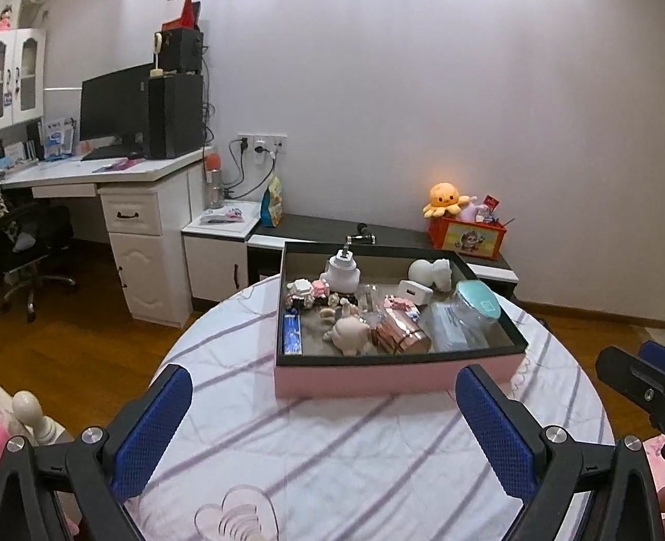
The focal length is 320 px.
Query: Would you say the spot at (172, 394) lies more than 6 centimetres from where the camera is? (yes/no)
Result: yes
